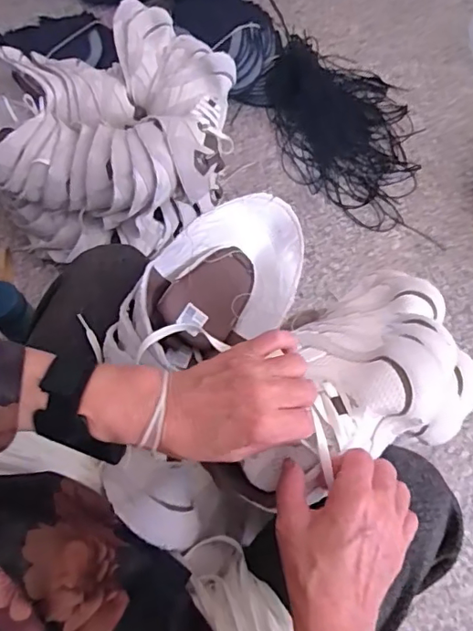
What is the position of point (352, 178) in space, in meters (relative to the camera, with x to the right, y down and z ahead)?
(0.249, -0.293, 1.128)

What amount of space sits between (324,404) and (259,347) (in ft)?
0.267

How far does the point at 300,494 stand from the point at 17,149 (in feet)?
2.430

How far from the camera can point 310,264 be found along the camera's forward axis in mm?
1060

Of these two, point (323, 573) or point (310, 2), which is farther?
point (310, 2)

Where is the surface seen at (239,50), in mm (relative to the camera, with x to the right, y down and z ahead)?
(7, -564, 1121)

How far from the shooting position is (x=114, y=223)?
905 mm

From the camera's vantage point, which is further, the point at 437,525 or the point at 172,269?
the point at 172,269

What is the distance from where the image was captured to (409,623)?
0.821 m

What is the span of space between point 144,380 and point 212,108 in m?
0.710

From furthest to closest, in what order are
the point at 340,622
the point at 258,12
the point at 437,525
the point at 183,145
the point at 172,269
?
the point at 258,12 → the point at 183,145 → the point at 172,269 → the point at 437,525 → the point at 340,622

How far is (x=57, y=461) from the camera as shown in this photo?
19.80 inches

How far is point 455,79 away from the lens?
1236 mm

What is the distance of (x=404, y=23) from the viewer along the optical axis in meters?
1.281

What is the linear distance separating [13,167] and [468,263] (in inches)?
34.18

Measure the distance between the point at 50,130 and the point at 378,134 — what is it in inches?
27.33

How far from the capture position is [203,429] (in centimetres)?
35.9

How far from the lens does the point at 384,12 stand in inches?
50.90

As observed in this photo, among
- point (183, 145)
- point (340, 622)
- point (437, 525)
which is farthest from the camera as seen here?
point (183, 145)

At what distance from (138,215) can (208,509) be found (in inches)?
20.89

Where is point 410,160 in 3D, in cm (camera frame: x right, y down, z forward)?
(37.8, -33.7, 114.6)

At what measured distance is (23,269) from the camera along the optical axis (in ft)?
3.456

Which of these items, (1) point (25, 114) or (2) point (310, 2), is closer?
(1) point (25, 114)
